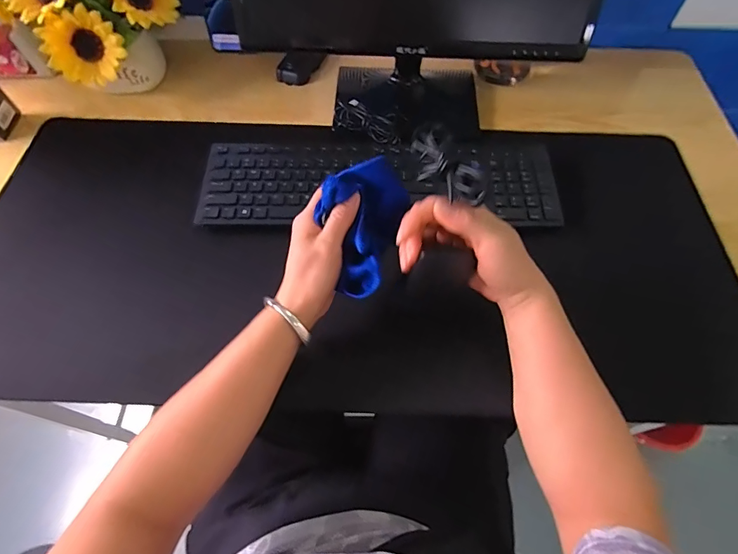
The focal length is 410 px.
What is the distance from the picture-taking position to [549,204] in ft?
1.649

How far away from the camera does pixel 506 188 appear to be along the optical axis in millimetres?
514

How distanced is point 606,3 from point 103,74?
2.552 ft

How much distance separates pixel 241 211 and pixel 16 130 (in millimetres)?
391

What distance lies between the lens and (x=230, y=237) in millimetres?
720

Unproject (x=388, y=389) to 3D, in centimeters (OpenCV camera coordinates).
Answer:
(2.2, 12.8, 46.9)

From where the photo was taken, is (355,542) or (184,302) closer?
(355,542)

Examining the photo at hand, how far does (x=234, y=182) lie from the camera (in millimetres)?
515

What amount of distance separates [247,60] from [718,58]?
0.776m

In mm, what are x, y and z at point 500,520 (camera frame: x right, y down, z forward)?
(167, 307, 522)

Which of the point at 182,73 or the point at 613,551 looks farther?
the point at 182,73

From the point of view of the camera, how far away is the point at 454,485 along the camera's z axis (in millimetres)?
461

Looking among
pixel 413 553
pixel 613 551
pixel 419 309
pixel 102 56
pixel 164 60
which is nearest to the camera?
pixel 613 551

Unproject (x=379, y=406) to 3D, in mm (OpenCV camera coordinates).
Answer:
(12, 146, 464)

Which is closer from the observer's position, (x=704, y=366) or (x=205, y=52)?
(x=704, y=366)

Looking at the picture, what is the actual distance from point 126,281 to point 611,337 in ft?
2.175

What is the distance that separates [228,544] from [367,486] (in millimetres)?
155

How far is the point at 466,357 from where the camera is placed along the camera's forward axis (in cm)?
45.7

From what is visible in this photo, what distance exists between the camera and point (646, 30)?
673 millimetres

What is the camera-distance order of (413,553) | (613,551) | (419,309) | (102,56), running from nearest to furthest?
(613,551), (413,553), (419,309), (102,56)

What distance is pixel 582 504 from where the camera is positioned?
33.1 cm

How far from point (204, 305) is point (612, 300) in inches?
24.17

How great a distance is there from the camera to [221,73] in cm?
66.2
